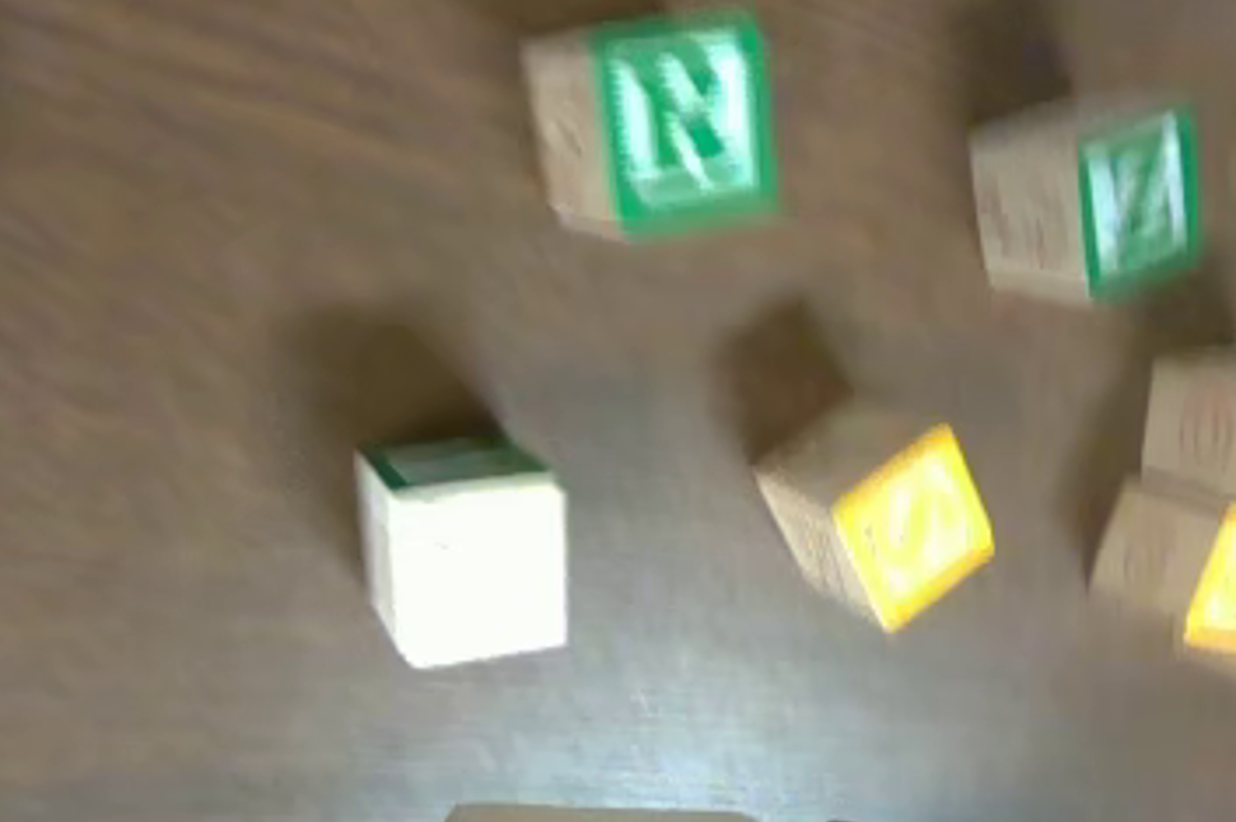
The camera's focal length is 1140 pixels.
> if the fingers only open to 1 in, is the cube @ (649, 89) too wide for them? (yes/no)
yes
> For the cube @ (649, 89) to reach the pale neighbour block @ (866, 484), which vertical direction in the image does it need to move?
down
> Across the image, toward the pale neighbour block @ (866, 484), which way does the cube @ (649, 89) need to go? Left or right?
right
